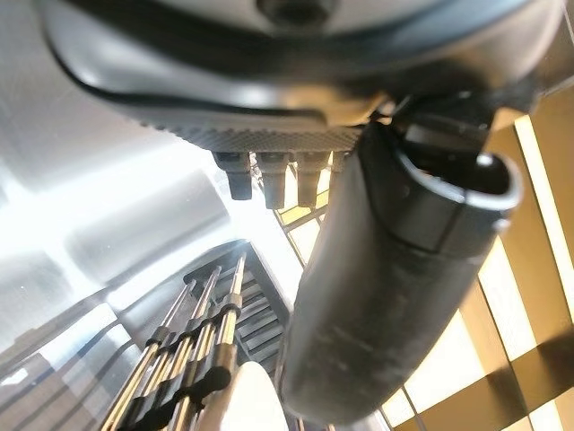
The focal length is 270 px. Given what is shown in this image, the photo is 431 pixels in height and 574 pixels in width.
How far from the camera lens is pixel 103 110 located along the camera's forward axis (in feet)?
0.554

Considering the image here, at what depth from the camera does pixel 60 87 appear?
0.158 m

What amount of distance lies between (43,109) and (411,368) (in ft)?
0.736

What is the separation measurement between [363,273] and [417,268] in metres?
0.011

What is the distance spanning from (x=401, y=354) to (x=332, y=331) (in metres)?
0.019

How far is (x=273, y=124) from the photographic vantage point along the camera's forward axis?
0.060 metres

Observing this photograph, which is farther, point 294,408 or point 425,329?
point 294,408

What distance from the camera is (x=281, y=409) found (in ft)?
0.441

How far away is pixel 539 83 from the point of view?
53mm

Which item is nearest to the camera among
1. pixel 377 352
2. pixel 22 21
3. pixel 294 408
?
pixel 377 352

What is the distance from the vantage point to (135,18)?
0.137 ft

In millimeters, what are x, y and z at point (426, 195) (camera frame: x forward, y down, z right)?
(49, -6, 23)

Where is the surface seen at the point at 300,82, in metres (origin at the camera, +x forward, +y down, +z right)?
(0.049, -0.026, 0.000)

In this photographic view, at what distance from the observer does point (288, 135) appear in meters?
0.070

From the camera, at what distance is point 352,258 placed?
6.2 centimetres

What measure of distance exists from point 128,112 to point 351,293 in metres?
0.067

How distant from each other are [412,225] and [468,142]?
20 mm

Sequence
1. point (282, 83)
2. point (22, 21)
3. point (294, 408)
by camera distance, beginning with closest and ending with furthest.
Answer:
1. point (282, 83)
2. point (294, 408)
3. point (22, 21)

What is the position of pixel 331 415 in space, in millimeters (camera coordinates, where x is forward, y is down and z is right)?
(96, 66, 11)

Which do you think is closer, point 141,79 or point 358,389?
point 141,79

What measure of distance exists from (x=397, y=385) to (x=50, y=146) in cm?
21.4

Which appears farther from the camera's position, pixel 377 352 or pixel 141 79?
pixel 377 352

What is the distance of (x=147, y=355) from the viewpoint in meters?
0.121
